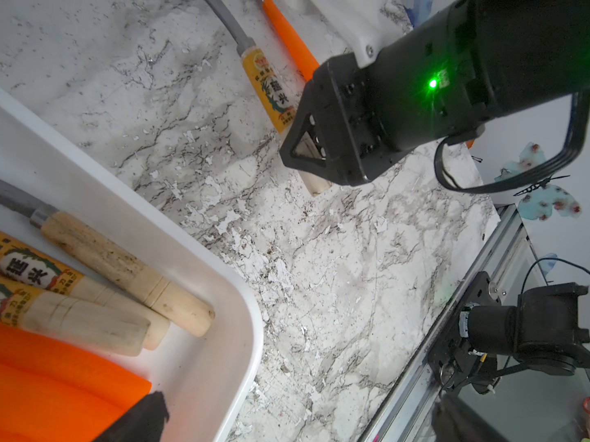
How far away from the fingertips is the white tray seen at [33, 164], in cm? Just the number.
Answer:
24.0
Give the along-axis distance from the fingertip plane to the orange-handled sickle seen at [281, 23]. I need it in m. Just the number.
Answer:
0.326
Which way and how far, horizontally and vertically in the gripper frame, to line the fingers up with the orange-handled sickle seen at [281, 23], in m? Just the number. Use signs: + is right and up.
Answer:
-0.014, 0.162
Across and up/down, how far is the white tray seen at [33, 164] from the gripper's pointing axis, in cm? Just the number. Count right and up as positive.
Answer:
-18.8, 5.0
